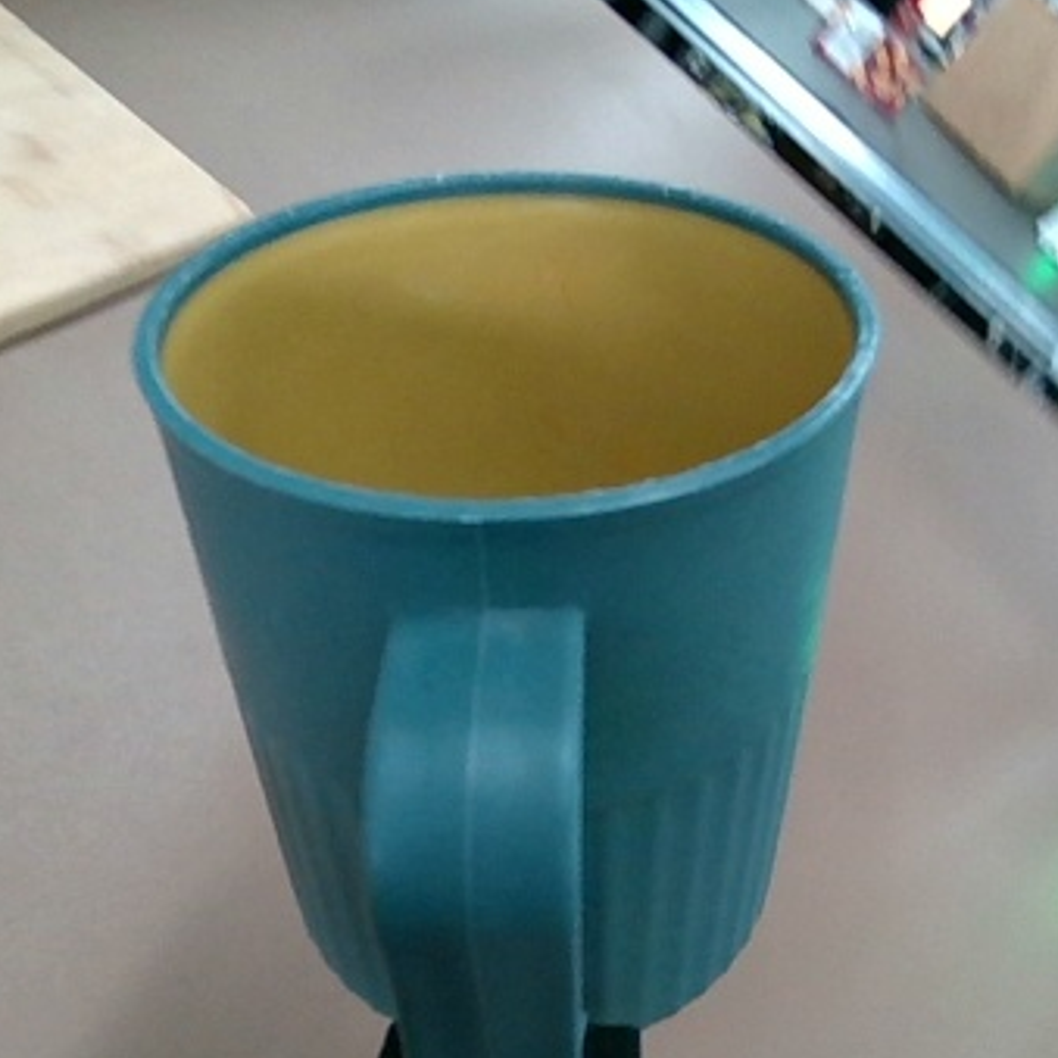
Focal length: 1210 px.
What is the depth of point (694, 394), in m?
0.161
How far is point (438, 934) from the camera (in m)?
0.095
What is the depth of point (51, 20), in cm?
59.1
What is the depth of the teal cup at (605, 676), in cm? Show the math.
True span ≈ 11.0 cm
Edge pixels: (455, 180), (700, 989)
Span in pixels = √((700 − 455)² + (989 − 180)²) = 845 px
Depth = focal length × true span ÷ span in pixels = 1210 × 11.0 ÷ 845 = 15.8 cm
